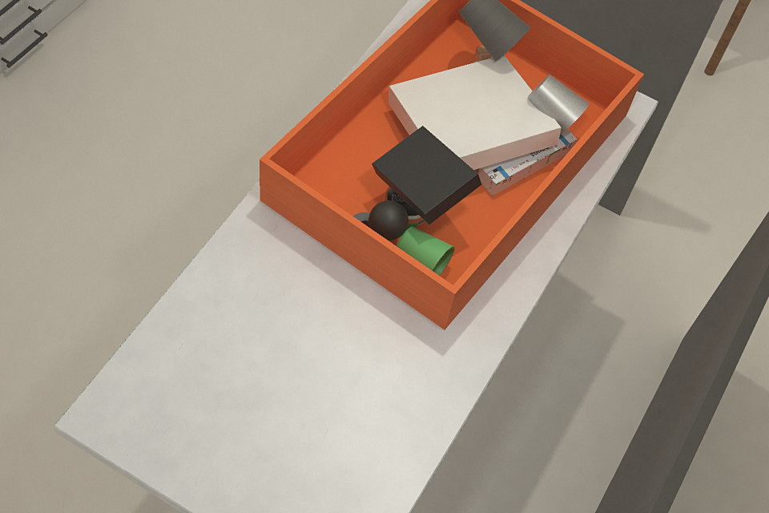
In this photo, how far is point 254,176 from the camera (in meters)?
2.841

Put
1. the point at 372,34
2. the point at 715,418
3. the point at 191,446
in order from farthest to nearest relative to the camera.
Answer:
1. the point at 372,34
2. the point at 715,418
3. the point at 191,446

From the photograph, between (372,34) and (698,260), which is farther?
(372,34)

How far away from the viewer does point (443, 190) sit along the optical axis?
183.0 centimetres

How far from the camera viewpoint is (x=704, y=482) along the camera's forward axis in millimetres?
2509

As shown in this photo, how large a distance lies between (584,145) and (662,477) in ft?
2.066

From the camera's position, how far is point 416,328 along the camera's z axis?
1853 mm

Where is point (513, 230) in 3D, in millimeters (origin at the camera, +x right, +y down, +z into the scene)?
(214, -43, 1856)

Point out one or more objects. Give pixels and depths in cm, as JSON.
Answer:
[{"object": "box", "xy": [524, 164], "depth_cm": 199.9}]

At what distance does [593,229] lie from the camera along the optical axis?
2.847m

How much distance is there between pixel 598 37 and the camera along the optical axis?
246.8 cm

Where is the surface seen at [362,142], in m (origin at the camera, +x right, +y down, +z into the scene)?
(-0.040, -0.208, 2.042)

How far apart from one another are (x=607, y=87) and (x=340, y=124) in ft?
1.668

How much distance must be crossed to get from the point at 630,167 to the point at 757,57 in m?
0.769

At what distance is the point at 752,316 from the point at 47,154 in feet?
6.075

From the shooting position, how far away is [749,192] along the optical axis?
295.3 centimetres

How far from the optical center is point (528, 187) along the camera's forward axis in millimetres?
2021

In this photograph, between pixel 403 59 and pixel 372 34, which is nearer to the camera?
pixel 403 59
